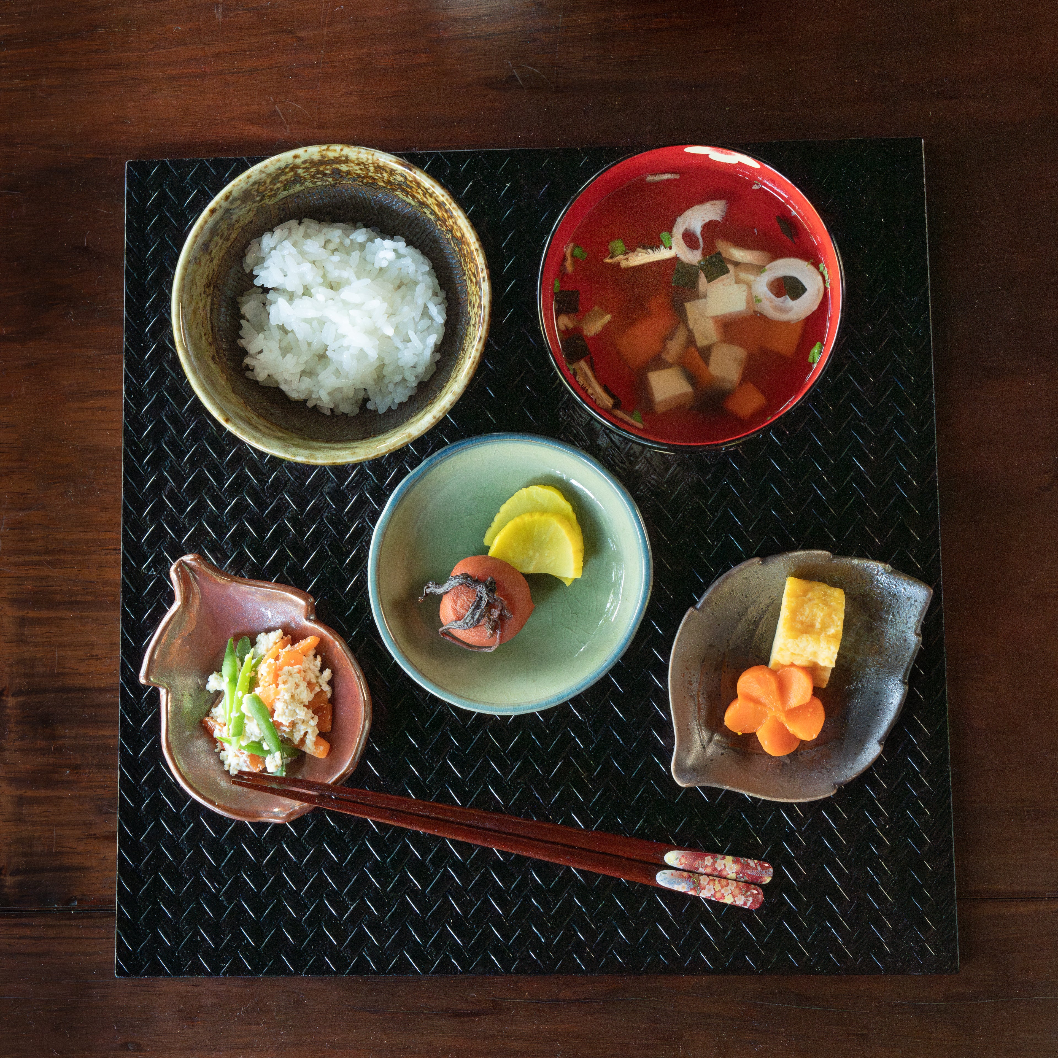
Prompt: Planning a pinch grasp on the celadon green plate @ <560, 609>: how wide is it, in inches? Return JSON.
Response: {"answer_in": 4.5}

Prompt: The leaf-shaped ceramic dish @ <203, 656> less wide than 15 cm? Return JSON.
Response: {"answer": true}

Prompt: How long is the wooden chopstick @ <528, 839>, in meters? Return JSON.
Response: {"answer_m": 0.216}

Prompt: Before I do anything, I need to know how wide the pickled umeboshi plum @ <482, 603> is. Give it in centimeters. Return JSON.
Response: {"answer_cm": 3.8}

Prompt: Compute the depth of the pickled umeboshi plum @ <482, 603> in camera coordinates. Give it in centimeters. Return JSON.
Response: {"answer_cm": 43.2}

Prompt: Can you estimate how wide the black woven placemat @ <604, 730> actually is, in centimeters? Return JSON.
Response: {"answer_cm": 38.3}

